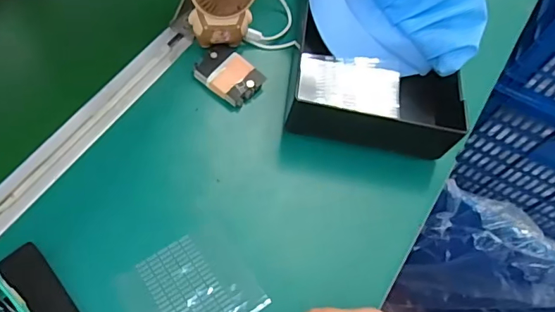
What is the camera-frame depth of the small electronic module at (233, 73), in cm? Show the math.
Edge pixels: (204, 54), (254, 96)
Actual size across the view ≈ 7.1 cm
Size in pixels = √((254 − 204)² + (96 − 54)²) = 65 px
Focal length ≈ 460 px
Distance = focal length × actual size ÷ size in pixels = 460 × 7.1 ÷ 65 = 50.2 cm
